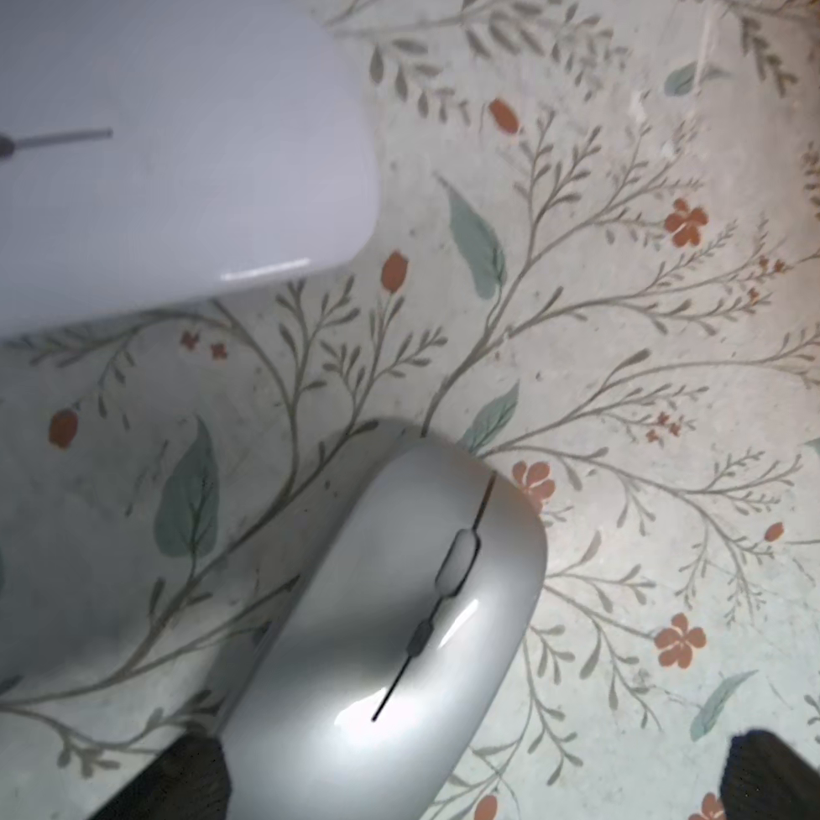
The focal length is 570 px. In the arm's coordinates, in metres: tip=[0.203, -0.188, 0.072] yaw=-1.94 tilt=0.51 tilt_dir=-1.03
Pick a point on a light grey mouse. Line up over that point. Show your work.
Light grey mouse: pixel (347, 726)
Where the gripper would land: (416, 658)
Error right in the image ≈ -0.016 m
Error up in the image ≈ -0.014 m
Image right, in the arm's axes = (cos(yaw), sin(yaw)) = (cos(-1.94), sin(-1.94)) = (-0.361, -0.933)
Image up, in the arm's axes = (-sin(yaw), cos(yaw)) = (0.933, -0.361)
Move = error right × image right + error up × image up = -0.016 × (-0.361, -0.933) + (-0.014) × (0.933, -0.361) = (-0.007, 0.020) m
Target = tip + move = (0.203, -0.188) + (-0.007, 0.020) = (0.196, -0.168) m
Distance to move = √((-0.007)² + 0.020²) = 0.021 m
Lined up before the move (within 0.02 m)? 0.021 ≥ 0.02, so no
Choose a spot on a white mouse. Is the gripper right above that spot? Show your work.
White mouse: pixel (23, 153)
Where the gripper would land: (416, 658)
Error right in the image ≈ -0.070 m
Error up in the image ≈ 0.096 m
Image right, in the arm's axes = (cos(yaw), sin(yaw)) = (cos(-1.94), sin(-1.94)) = (-0.361, -0.933)
Image up, in the arm's axes = (-sin(yaw), cos(yaw)) = (0.933, -0.361)
Move = error right × image right + error up × image up = -0.070 × (-0.361, -0.933) + 0.096 × (0.933, -0.361) = (0.115, 0.031) m
Target = tip + move = (0.203, -0.188) + (0.115, 0.031) = (0.318, -0.157) m
Distance to move = √(0.115² + 0.031²) = 0.119 m
Lined up (within 0.02 m)? 0.119 ≥ 0.02, so no
